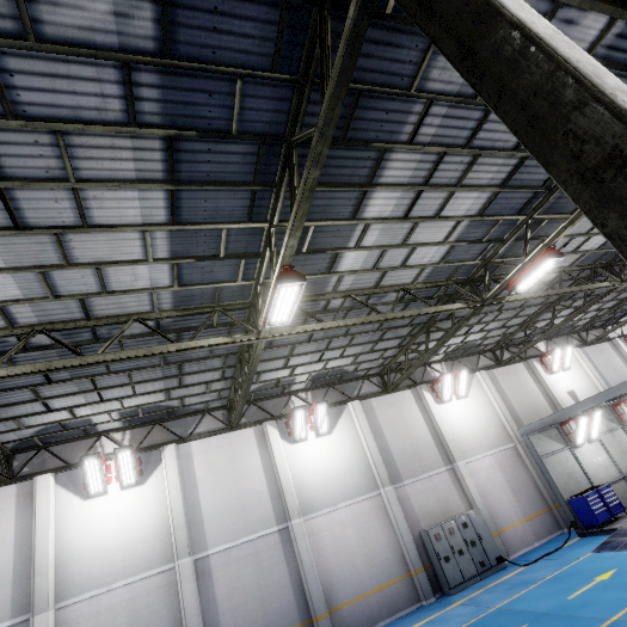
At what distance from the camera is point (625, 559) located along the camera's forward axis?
436 inches

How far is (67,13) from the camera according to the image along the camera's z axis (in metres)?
4.32

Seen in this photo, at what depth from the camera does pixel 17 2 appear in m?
4.07

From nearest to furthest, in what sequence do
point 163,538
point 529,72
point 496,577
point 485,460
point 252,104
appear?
point 529,72, point 252,104, point 163,538, point 496,577, point 485,460

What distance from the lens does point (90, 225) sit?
6682 mm

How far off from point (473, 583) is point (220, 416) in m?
11.7

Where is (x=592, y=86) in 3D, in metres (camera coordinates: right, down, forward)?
(1.47, -1.19, 2.02)

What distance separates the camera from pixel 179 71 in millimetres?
5134

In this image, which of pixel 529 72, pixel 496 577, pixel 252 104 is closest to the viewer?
pixel 529 72

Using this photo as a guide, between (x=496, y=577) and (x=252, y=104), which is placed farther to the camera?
(x=496, y=577)

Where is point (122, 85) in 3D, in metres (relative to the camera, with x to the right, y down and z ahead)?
(-2.49, -2.97, 5.06)

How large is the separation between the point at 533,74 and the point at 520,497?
64.8 feet

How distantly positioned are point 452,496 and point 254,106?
16.9 meters

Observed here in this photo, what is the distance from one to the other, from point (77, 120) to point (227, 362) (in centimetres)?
871

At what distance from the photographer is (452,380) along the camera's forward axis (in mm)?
18894

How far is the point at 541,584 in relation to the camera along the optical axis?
1155 cm

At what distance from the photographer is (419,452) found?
1727 cm

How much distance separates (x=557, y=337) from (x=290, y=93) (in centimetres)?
2461

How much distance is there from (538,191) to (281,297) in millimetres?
7463

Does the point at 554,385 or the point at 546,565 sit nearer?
the point at 546,565

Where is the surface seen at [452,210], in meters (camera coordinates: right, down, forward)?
(3.47, -2.57, 9.61)

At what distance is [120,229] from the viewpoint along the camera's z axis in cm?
687

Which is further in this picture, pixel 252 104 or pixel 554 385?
pixel 554 385
